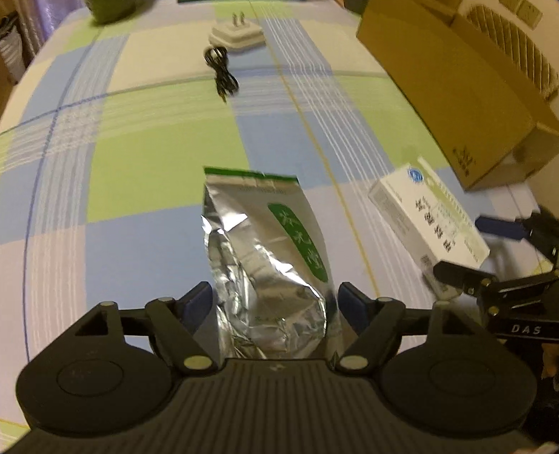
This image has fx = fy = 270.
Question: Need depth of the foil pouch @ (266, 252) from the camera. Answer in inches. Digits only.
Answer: 5.0

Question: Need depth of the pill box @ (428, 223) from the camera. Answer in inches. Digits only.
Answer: 7.7

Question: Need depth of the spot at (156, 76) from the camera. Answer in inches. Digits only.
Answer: 10.1

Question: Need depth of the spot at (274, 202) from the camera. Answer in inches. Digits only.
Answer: 5.9

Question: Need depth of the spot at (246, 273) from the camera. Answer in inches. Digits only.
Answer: 4.9

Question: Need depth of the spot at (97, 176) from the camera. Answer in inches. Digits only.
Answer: 7.7

